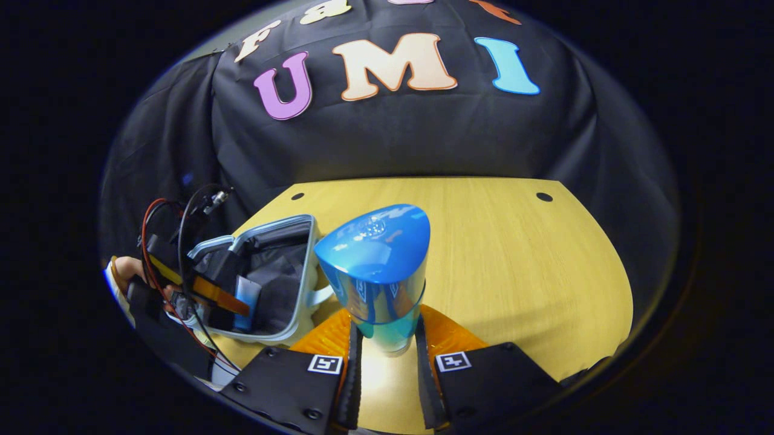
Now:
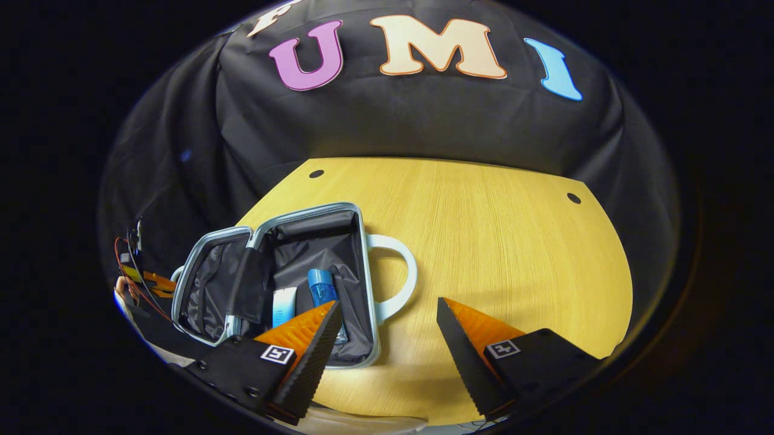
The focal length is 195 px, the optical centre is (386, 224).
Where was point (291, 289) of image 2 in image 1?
[256, 285]
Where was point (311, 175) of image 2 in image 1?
[293, 197]
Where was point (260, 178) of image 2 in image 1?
[252, 201]
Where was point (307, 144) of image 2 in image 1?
[291, 171]
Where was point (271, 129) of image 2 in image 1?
[260, 156]
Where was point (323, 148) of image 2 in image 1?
[305, 173]
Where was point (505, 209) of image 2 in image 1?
[461, 214]
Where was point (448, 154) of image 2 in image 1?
[413, 170]
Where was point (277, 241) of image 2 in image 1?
[254, 249]
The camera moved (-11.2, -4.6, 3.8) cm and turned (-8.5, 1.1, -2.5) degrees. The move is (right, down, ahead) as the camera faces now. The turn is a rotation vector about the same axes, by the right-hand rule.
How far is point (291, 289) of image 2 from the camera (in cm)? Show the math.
Same point in image 1: (256, 285)
Lens distortion: too large to triangulate
Estimated depth ~ 29.9 cm
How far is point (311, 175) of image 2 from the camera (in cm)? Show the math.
Same point in image 1: (293, 197)
Lens distortion: too large to triangulate
Estimated depth ~ 66.9 cm
